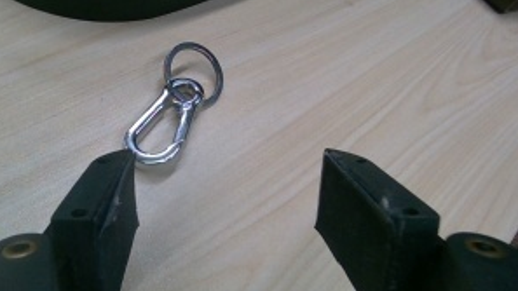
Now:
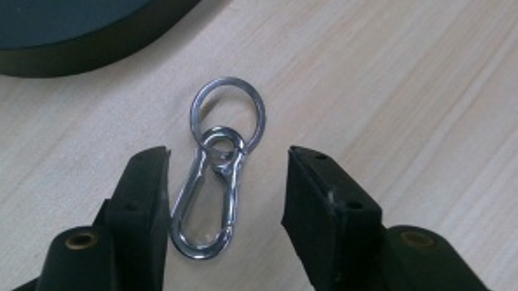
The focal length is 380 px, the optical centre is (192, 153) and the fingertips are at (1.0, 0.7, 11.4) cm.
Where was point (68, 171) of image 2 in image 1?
[48, 79]
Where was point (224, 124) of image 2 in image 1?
[189, 82]
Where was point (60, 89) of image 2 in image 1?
[59, 25]
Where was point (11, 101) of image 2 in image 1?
[16, 20]
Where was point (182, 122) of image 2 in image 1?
[154, 74]
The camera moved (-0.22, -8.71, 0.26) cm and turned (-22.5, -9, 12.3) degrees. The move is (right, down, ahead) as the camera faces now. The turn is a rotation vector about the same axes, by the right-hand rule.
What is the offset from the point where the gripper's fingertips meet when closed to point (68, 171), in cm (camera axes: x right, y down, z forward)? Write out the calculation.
In image 1: (48, 79)
Lens distortion: small
Corrected for the turn = (48, 79) rotated by (22.5, 9, -12.3) degrees = (67, -56)
Shift in y = -56 - 171 = -227 px
Pixels from centre = -56 - 153 = -209 px
Depth = (focal length * move down - pixels from centre * move ahead) / shift = (380 * (-8.71) - (-209) * 0.26) / (-227) = (-3309.8 - (-54.34)) / (-227) = -3255.46 / (-227) = 14.3 cm
Right of the camera = (x - centre x) * depth / focal length = (68 - 192) * 14.3 / 380 = -4.7 cm
Down from the camera = (y - centre y) * depth / focal length = (171 - 153) * 14.3 / 380 = 0.7 cm
From the fingertips = (right, down, depth) - fingertips = (-4.7, 0.7, 14.3) - (1.0, 0.7, 11.4) = (-5.7, 0.0, 2.9) cm
Between the fingers? no
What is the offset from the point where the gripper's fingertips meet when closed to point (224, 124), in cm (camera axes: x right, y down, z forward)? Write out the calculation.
In image 1: (189, 82)
Lens distortion: small
Corrected for the turn = (189, 82) rotated by (22.5, 9, -12.3) degrees = (218, -99)
Shift in y = -99 - 124 = -223 px
Pixels from centre = -99 - 153 = -252 px
Depth = (focal length * move down - pixels from centre * move ahead) / shift = (380 * (-8.71) - (-252) * 0.26) / (-223) = (-3309.8 - (-65.52)) / (-223) = -3244.28 / (-223) = 14.5 cm
Right of the camera = (x - centre x) * depth / focal length = (224 - 192) * 14.5 / 380 = 1.2 cm
Down from the camera = (y - centre y) * depth / focal length = (124 - 153) * 14.5 / 380 = -1.1 cm
From the fingertips = (right, down, depth) - fingertips = (1.2, -1.1, 14.5) - (1.0, 0.7, 11.4) = (0.2, -1.8, 3.1) cm
Between the fingers? no
